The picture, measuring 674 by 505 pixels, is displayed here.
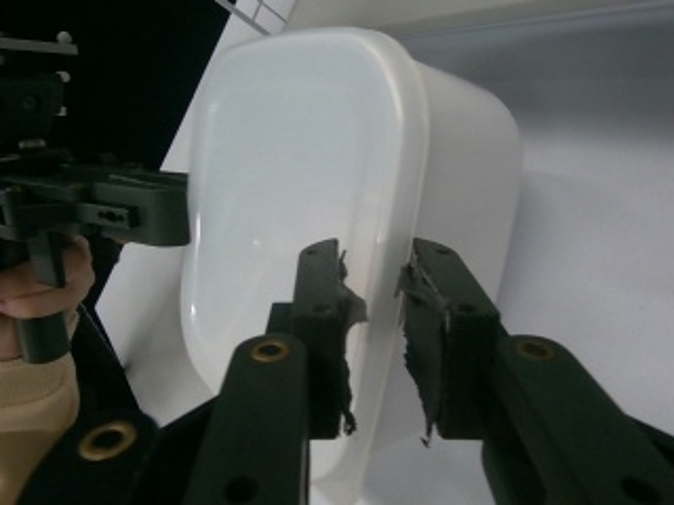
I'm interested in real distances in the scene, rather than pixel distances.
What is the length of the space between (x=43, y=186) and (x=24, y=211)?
15mm

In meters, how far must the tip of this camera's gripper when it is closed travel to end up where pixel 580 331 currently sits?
0.075

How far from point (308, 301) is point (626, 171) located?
0.412 ft

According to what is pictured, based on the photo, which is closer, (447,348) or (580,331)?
(447,348)

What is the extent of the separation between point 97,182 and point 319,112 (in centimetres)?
12.3

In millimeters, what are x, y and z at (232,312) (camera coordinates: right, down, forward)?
(-39, 22, 172)

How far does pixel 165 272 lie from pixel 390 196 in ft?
1.096

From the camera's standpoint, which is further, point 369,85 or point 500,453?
point 369,85

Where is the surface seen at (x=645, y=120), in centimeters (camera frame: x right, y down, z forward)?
(9.9, -4.2, 14.6)

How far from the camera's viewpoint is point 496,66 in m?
0.196

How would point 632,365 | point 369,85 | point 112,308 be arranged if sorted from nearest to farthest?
point 369,85 < point 632,365 < point 112,308

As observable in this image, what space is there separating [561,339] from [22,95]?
25.7cm

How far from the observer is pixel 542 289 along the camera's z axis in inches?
6.08

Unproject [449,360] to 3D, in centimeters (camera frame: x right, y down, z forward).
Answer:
(1.8, 1.7, 7.1)

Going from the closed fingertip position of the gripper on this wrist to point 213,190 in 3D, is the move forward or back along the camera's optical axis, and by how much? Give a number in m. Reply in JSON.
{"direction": "forward", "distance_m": 0.068}

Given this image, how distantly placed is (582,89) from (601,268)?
0.224 feet

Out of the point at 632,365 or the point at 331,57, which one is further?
the point at 632,365

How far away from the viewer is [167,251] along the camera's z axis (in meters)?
0.397

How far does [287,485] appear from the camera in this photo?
0.145 feet

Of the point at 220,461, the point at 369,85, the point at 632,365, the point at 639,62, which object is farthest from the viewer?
the point at 639,62

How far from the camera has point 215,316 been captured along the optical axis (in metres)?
0.180

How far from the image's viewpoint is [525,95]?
7.15 inches

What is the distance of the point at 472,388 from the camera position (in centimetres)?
7.3

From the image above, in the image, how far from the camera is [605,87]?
159 millimetres

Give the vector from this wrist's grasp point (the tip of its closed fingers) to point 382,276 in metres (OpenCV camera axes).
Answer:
(0.001, -0.001, -0.019)

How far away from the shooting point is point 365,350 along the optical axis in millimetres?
95

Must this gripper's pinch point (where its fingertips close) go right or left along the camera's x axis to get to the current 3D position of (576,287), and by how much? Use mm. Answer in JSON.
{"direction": "right", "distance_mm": 68}
